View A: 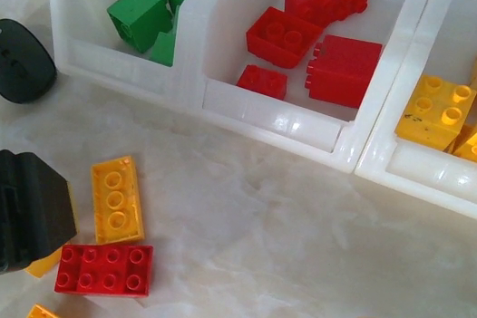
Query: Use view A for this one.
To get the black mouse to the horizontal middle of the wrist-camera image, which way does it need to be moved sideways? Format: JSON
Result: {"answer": "right"}
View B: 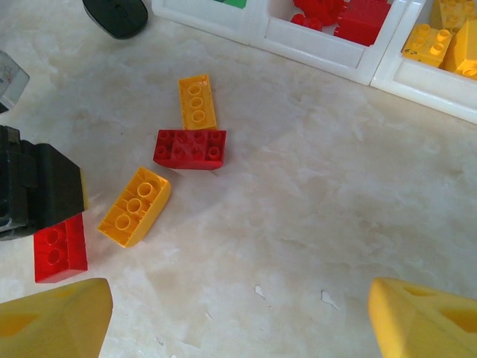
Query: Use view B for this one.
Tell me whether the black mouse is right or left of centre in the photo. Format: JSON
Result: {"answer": "left"}
